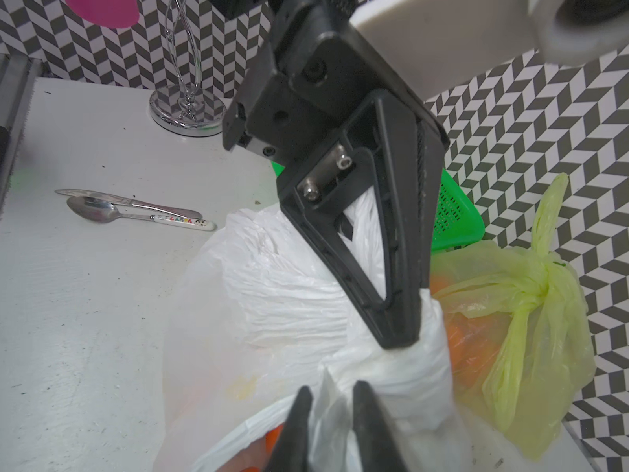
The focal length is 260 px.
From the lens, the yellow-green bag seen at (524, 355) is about 10.9 inches away.
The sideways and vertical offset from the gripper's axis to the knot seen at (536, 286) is 9.7 inches to the right and 3.3 inches down.
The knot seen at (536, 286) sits 11.8 inches from the camera.
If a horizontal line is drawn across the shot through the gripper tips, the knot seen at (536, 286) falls above it.
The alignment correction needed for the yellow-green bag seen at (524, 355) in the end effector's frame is 8.6 inches to the right and 5.2 inches down.
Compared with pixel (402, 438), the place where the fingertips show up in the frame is higher.
